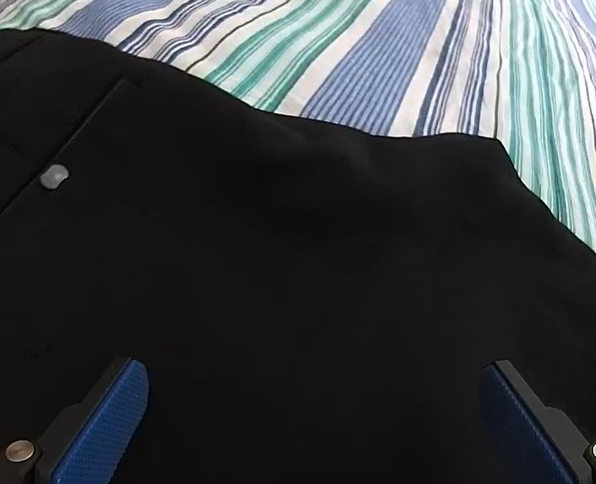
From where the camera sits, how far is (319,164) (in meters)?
0.18

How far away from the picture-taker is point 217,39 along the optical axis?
0.874ft

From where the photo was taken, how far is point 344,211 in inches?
7.32

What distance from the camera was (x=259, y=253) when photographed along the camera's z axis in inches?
6.60

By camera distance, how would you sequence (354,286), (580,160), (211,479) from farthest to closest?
(580,160) → (354,286) → (211,479)

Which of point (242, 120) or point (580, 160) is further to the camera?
point (580, 160)

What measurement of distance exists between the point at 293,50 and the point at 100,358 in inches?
9.45

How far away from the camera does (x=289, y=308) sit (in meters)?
0.16

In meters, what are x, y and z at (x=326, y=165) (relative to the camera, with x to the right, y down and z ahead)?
(0.013, -0.034, 0.185)

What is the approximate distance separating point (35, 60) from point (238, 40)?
0.492 feet

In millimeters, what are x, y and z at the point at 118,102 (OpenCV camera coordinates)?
(-80, -62, 167)

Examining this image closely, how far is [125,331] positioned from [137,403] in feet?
0.10

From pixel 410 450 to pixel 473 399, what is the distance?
37 mm

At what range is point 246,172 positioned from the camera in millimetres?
177

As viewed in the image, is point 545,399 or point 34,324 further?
point 545,399

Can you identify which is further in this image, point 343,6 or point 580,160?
point 343,6

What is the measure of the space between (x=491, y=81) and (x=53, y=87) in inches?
13.11

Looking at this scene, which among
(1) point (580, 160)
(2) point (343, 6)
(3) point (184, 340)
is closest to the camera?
(3) point (184, 340)

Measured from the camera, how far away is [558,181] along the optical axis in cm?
26.7

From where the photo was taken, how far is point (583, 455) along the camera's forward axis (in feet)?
0.21

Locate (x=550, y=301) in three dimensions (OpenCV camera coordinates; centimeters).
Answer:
(13.4, 3.2, 19.3)

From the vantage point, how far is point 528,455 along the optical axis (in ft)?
0.25

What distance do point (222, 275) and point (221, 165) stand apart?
4.8 cm
